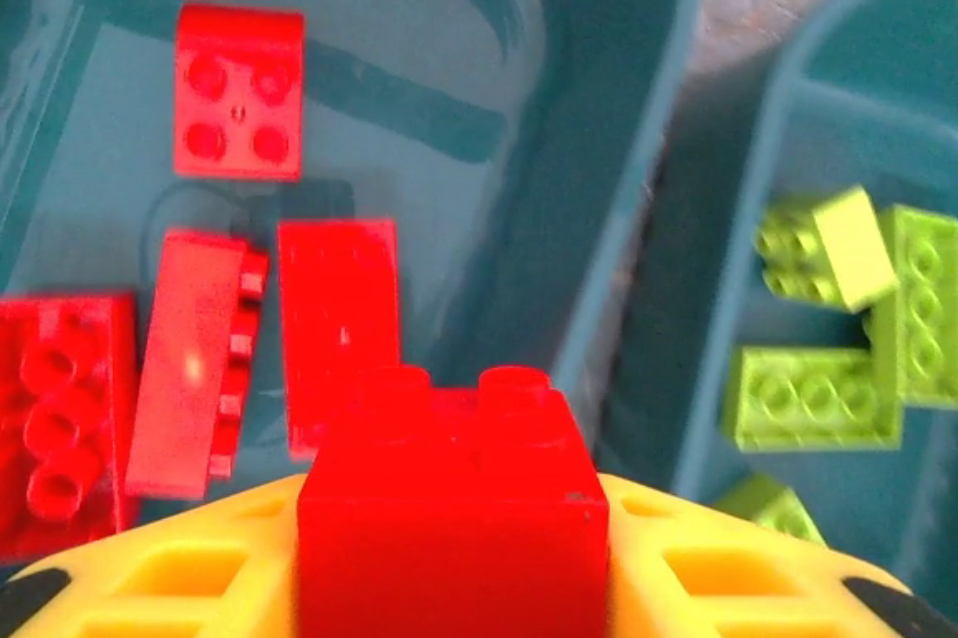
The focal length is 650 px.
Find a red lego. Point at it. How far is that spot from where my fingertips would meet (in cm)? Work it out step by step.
Where the fingertips would meet: at (450, 504), depth ≈ 9.4 cm
Red lego: at (451, 519), depth ≈ 6.4 cm
Forward = object depth − fingertip depth = 6.4 − 9.4 = -3.0 cm
Right of the fingertips ≈ 0.0 cm
Down from the fingertips ≈ -0.9 cm
Distance = √(forward² + right² + down²) = √((-3.0)² + 0.0² + (-0.9)²) = 3.1 cm
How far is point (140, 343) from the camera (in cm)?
18.2
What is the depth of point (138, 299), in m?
0.18
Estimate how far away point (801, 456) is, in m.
0.23
